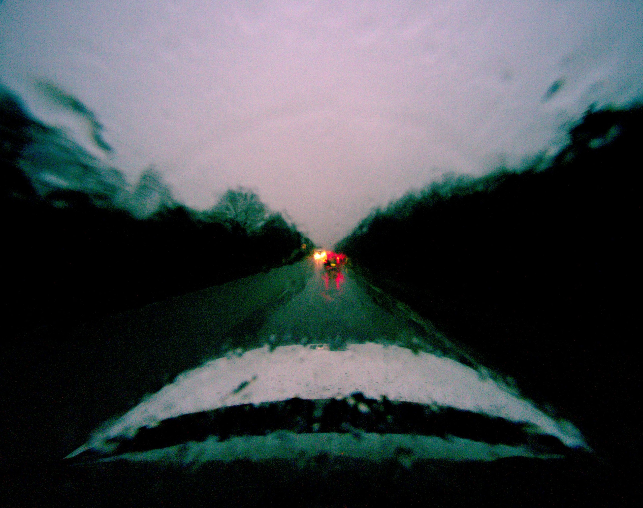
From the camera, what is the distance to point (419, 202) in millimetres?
25850

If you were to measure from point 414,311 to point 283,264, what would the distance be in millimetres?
29354

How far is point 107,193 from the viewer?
11376mm

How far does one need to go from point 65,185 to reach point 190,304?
850 cm

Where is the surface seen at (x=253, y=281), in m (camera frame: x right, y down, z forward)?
(-4.15, 1.63, 13.84)

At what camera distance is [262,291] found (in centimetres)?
1011

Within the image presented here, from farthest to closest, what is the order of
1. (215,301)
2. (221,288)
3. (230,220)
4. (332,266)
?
1. (230,220)
2. (332,266)
3. (221,288)
4. (215,301)

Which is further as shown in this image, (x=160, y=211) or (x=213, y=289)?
(x=160, y=211)

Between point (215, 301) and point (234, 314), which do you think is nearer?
point (234, 314)

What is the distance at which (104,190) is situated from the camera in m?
11.4

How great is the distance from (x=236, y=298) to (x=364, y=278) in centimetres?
834

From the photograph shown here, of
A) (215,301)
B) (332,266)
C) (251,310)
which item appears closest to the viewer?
(251,310)

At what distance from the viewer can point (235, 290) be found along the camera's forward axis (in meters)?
10.9

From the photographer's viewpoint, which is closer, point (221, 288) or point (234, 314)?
point (234, 314)

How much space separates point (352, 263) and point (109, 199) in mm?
27240

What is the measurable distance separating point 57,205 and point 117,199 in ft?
6.93

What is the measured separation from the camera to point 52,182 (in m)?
10.5

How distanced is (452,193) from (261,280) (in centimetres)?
1324

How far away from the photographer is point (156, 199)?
14.9 meters

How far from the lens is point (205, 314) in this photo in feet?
20.7

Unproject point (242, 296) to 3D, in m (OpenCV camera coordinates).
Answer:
(-3.14, 1.64, 9.02)

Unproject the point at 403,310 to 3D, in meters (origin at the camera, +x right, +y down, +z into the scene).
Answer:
(2.10, 1.55, 6.50)

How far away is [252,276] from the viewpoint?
18028 millimetres
